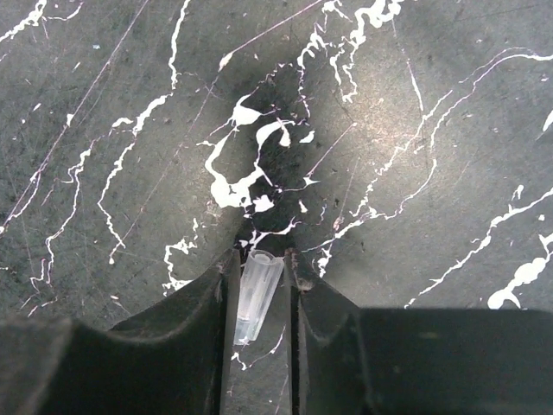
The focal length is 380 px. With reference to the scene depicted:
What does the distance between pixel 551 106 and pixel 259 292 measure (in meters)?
0.129

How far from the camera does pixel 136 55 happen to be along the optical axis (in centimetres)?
13.2

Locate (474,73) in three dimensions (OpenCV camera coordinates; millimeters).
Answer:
(68, -46, 127)

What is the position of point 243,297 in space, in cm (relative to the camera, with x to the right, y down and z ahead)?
(-1.4, 3.8, 15.9)

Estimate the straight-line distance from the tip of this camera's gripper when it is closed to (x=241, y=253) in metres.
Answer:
0.009

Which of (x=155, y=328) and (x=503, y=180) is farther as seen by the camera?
(x=503, y=180)

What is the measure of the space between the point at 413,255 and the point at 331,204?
0.130 feet

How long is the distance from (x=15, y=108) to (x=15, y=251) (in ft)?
0.199

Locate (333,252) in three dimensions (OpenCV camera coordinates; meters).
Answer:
(0.023, 0.018, 0.151)

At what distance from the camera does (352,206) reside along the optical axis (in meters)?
0.144

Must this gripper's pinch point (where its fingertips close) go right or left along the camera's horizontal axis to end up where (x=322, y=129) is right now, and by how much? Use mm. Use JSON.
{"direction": "right", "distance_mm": 23}

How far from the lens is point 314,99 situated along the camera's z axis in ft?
0.436

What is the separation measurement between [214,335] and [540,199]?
128 millimetres

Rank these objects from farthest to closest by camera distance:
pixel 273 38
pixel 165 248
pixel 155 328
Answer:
pixel 165 248 → pixel 273 38 → pixel 155 328

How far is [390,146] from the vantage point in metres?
0.136

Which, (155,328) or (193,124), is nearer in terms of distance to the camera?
(155,328)

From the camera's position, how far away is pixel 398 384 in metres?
0.030

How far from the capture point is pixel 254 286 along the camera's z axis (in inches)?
6.18

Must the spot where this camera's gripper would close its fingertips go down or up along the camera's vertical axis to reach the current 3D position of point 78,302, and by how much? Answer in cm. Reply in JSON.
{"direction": "down", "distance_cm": 2.3}

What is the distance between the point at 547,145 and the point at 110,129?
160 mm

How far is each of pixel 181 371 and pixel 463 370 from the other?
0.046 m

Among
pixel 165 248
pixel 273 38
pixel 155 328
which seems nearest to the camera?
pixel 155 328

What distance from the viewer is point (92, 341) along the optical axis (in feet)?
0.129

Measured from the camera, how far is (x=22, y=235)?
0.157 m

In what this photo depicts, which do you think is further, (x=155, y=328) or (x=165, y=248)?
(x=165, y=248)

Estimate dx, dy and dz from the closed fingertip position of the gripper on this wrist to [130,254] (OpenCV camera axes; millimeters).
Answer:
(-55, 1, 8)

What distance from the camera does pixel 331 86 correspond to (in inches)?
5.16
